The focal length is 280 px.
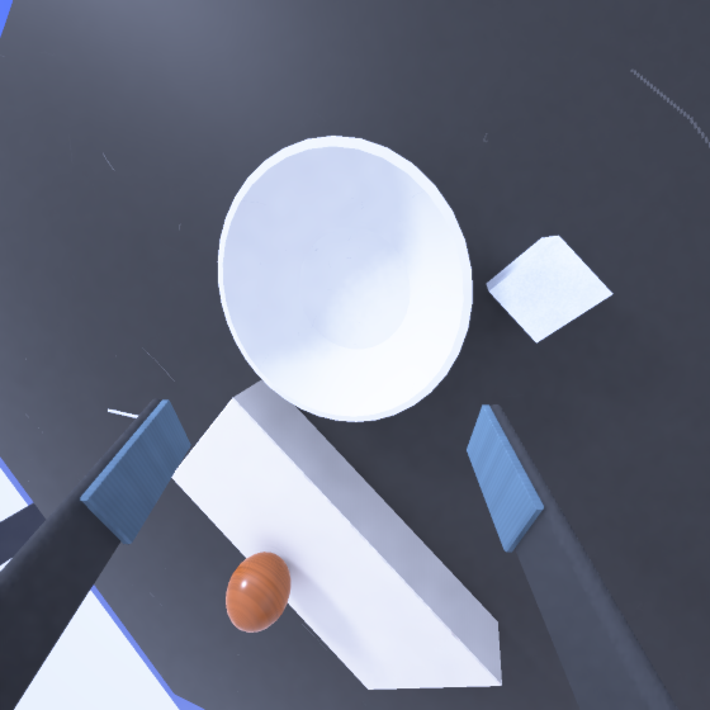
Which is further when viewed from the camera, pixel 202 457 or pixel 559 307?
pixel 202 457

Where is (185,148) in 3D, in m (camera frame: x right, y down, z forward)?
(-0.094, -0.114, 0.156)

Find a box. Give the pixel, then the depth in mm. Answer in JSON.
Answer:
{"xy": [339, 549], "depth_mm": 172}

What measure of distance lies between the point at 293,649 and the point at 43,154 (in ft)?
1.66

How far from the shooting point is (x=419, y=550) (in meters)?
0.18

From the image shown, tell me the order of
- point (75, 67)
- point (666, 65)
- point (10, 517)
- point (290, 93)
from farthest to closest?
point (10, 517) > point (75, 67) > point (290, 93) > point (666, 65)

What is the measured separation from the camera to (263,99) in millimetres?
133

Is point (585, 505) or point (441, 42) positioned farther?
point (585, 505)

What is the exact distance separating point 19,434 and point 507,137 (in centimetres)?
65.1

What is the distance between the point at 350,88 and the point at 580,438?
0.18 meters

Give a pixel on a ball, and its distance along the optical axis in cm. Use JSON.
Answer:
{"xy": [258, 592], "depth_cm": 16.8}

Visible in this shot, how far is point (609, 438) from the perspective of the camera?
0.13m

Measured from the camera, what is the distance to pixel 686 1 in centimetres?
8.1

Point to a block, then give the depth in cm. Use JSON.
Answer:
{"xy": [547, 288], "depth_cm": 9.5}

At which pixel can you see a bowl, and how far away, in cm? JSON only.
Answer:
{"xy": [345, 279], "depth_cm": 14.3}

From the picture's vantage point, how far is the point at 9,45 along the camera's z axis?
0.18 metres

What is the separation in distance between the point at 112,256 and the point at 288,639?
41.3 centimetres

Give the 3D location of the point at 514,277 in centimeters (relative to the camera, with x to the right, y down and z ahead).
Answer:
(5.5, -2.7, 9.8)

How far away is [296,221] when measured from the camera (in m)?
0.13

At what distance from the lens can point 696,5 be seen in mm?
81

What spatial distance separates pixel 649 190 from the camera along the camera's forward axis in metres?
0.10
